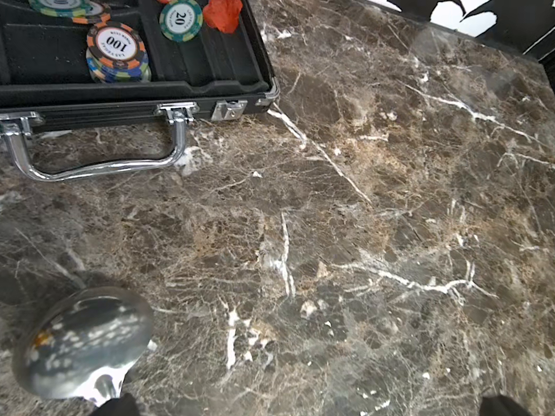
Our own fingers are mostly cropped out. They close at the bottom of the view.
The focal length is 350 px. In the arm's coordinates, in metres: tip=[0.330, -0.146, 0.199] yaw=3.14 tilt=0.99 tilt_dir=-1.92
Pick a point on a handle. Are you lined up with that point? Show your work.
Handle: at (9, 127)
Going straight down, the gripper lands at: (185, 396)
Offset right in the picture ≈ -0.132 m
Offset up in the picture ≈ 0.143 m
Picture right, in the arm's axes = (cos(yaw), sin(yaw)) = (cos(3.14), sin(3.14)) = (-1.000, 0.002)
Picture up, in the arm's axes = (-sin(yaw), cos(yaw)) = (-0.002, -1.000)
Move = offset right * picture right + offset up * picture up = -0.132 * (-1.000, 0.002) + 0.143 * (-0.002, -1.000) = (0.132, -0.143) m
Target = tip + move = (0.330, -0.146) + (0.132, -0.143) = (0.462, -0.289) m
Distance to move = sqrt(0.132^2 + (-0.143)^2) = 0.195 m
Lined up (within 0.02 m)? 0.195 >= 0.02, so no
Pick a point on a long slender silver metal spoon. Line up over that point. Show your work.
Long slender silver metal spoon: at (76, 357)
Going straight down, the gripper lands at: (185, 396)
Offset right in the picture ≈ -0.067 m
Offset up in the picture ≈ 0.020 m
Picture right, in the arm's axes = (cos(yaw), sin(yaw)) = (cos(3.14), sin(3.14)) = (-1.000, 0.002)
Picture up, in the arm's axes = (-sin(yaw), cos(yaw)) = (-0.002, -1.000)
Move = offset right * picture right + offset up * picture up = -0.067 * (-1.000, 0.002) + 0.020 * (-0.002, -1.000) = (0.067, -0.020) m
Target = tip + move = (0.330, -0.146) + (0.067, -0.020) = (0.397, -0.166) m
Distance to move = sqrt(0.067^2 + (-0.020)^2) = 0.070 m
Lined up before moving (within 0.02 m)? 0.070 >= 0.02, so no
